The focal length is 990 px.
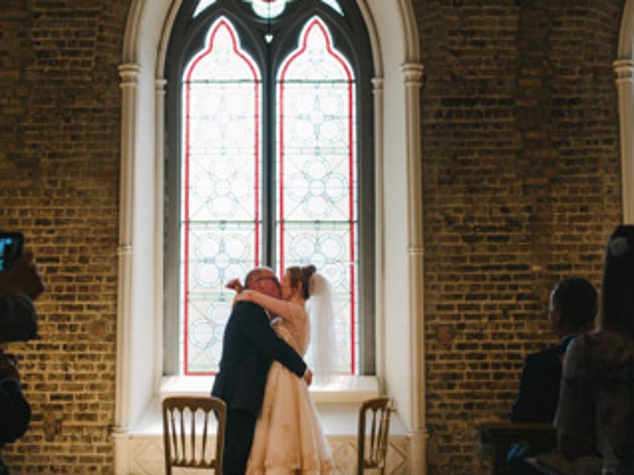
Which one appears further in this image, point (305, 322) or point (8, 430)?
point (305, 322)

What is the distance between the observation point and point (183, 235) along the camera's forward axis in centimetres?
837

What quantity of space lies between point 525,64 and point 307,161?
1.97 m

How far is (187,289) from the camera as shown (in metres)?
8.32

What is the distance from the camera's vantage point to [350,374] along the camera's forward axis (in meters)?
8.27

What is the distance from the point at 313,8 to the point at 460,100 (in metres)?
1.67

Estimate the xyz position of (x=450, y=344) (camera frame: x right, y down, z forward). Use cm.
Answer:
(101, 81, 764)

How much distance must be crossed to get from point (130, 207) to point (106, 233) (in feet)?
0.90

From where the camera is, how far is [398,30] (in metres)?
8.05

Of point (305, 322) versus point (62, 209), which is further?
point (62, 209)

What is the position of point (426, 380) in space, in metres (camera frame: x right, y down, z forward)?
(0.82, 1.08, 7.60)

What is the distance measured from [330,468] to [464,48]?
3676 millimetres

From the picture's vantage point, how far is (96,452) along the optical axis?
7.49 meters

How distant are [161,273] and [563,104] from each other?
3.53 m

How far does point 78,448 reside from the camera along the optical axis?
24.6 ft

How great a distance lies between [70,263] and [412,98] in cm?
295

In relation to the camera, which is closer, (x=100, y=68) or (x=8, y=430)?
(x=8, y=430)

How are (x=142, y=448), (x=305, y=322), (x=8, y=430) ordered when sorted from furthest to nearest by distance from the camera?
(x=142, y=448)
(x=305, y=322)
(x=8, y=430)

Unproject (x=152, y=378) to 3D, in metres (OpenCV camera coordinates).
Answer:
(-1.35, 1.15, 8.10)

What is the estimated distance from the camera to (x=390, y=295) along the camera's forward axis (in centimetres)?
817

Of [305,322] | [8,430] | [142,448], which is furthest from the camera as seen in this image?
[142,448]

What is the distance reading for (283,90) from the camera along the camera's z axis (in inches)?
336

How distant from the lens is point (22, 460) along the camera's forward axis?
747 cm
